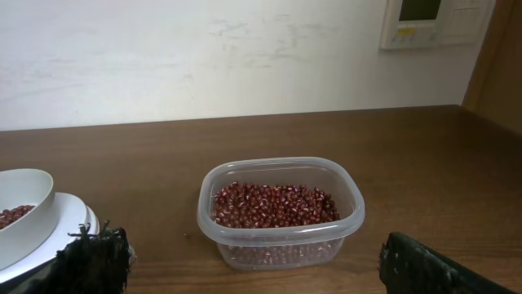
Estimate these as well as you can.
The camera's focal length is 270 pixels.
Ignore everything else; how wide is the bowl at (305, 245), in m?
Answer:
roughly 0.153 meters
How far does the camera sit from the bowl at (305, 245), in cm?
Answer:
roughly 24.6 centimeters
